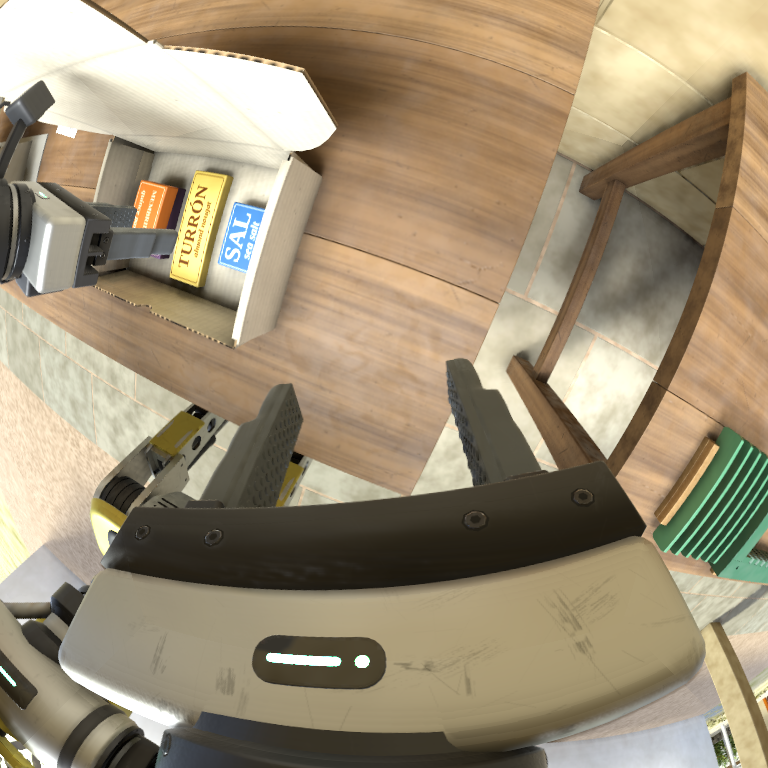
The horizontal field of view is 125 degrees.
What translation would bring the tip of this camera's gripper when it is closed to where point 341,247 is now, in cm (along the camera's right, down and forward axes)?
(-4.0, -14.9, 20.3)

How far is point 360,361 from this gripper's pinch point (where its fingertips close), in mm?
244

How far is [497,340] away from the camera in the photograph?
1.139m

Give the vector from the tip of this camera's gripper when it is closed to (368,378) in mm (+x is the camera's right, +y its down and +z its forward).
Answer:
(-12, -9, 247)

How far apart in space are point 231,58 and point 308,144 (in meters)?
0.122

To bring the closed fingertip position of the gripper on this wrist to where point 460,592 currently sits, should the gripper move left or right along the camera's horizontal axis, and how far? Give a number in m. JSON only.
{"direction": "right", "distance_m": 0.017}

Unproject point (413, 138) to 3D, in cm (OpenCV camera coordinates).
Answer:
(3.1, -25.6, 30.5)

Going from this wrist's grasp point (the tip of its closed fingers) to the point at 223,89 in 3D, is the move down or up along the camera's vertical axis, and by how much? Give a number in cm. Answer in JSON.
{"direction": "up", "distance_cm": 17.5}

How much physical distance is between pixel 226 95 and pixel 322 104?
6.8 centimetres

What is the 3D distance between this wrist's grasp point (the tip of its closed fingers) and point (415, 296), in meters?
0.232

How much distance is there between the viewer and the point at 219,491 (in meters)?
0.091

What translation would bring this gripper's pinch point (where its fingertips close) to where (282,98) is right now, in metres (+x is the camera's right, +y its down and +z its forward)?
(-0.051, -0.162, -0.007)

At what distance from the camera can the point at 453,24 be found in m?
0.244

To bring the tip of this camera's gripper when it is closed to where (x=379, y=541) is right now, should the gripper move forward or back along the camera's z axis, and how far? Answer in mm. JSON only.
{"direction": "back", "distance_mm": 97}

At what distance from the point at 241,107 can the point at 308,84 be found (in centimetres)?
7.8

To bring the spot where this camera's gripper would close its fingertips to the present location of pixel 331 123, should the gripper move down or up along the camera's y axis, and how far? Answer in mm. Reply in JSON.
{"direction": "up", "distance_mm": 160}

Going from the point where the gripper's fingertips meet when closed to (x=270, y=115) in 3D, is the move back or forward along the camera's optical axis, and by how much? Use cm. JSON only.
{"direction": "forward", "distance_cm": 2.2}

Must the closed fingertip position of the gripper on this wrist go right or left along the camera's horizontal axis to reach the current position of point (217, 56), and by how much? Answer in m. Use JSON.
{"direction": "left", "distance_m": 0.073}

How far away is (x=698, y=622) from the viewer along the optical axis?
1.483 m

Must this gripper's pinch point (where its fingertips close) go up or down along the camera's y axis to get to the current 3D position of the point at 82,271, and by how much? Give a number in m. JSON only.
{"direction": "up", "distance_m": 0.074}
